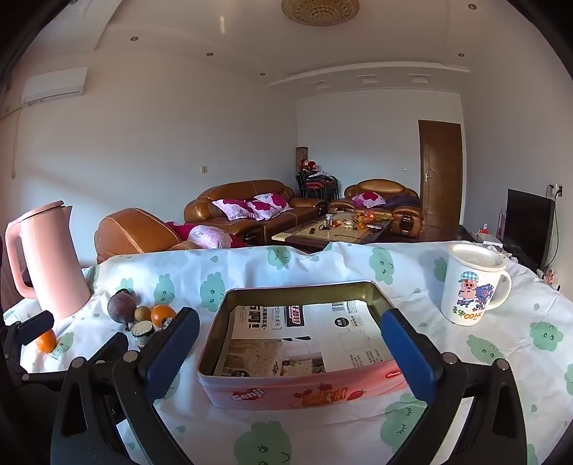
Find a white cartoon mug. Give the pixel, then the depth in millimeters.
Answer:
(471, 286), 206 millimeters

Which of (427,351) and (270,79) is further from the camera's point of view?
(270,79)

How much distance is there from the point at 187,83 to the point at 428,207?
182.09 inches

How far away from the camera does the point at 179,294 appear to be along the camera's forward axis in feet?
1.10

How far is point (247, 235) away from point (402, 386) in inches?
83.99

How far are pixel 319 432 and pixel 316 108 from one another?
16.918ft

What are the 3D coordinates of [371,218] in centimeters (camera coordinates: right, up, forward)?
(82.2, 28.1, 208.0)

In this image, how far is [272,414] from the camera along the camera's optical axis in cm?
15.3

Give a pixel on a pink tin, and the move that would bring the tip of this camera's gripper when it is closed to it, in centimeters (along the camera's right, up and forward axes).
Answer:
(301, 390), offset (0.9, -7.9, 2.0)

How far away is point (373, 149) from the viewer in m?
3.85

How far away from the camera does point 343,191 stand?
407.8cm

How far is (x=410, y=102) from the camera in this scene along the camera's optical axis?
3.16m

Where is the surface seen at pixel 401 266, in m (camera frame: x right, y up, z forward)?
(0.189, -0.034, 0.336)

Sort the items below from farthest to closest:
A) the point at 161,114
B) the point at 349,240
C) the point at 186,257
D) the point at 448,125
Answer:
the point at 448,125 > the point at 161,114 > the point at 349,240 > the point at 186,257

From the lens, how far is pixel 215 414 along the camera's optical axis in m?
0.15

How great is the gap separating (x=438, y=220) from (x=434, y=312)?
435.9cm

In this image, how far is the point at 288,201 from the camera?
365.9cm

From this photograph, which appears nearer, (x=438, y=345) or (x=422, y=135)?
(x=438, y=345)

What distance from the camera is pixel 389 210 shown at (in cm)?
312.9
